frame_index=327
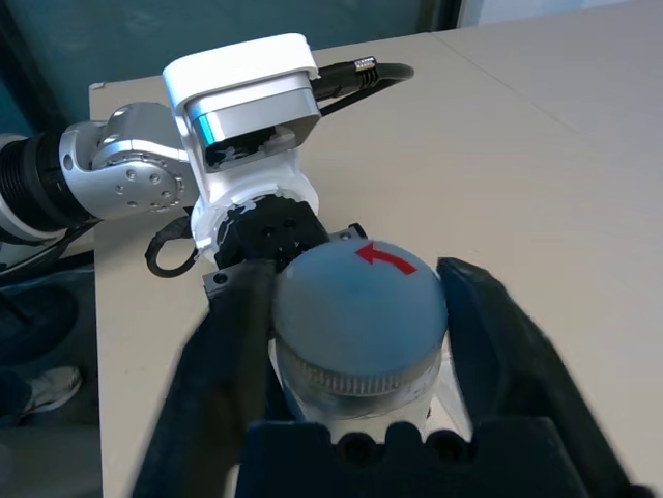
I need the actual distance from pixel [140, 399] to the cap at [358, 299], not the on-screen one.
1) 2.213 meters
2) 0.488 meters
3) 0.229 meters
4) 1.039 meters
3)
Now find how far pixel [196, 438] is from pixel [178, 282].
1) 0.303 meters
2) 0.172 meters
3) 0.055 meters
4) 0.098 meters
1)
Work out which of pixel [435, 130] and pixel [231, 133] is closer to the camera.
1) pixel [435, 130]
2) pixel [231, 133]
2)
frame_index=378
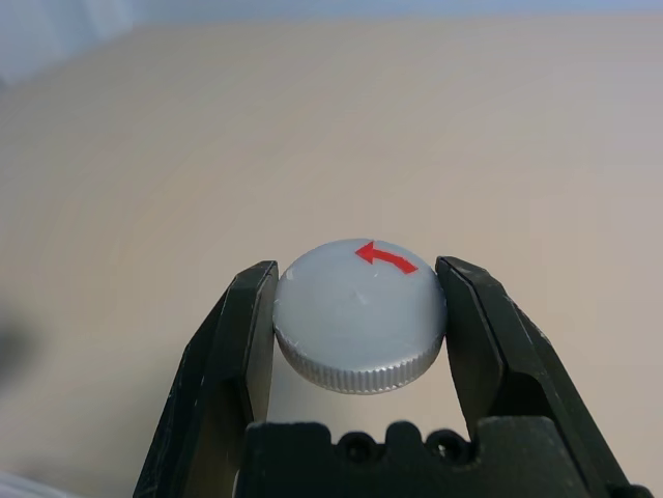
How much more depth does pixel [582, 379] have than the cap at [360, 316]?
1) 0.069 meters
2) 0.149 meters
1)
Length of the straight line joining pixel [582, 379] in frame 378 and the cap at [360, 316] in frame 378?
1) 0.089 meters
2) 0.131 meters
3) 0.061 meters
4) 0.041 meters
2)
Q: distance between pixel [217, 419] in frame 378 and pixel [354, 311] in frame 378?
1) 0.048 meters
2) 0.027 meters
1)
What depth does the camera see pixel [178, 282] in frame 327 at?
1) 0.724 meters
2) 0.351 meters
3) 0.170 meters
2)
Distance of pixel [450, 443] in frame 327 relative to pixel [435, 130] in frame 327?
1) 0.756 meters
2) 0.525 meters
2)
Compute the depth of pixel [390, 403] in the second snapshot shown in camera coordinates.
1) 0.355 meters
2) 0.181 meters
2)
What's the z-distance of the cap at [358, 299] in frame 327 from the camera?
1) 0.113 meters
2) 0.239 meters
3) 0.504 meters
1)
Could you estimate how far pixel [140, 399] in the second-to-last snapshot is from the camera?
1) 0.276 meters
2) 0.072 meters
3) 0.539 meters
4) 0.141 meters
1)
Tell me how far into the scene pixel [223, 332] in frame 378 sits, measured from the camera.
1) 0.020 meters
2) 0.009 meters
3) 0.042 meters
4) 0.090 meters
4)
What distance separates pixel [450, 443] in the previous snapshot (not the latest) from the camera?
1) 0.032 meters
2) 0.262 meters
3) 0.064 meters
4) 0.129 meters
3)
